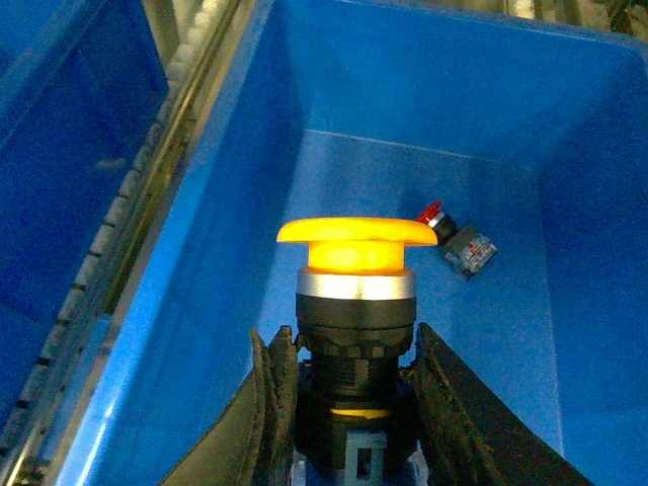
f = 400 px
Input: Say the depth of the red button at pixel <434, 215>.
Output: 403 millimeters
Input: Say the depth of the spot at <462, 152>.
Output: 471 millimeters
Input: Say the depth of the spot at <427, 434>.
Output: 84 millimeters
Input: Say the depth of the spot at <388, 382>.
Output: 84 millimeters
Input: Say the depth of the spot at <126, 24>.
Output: 384 millimeters
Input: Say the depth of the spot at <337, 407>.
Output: 81 millimeters
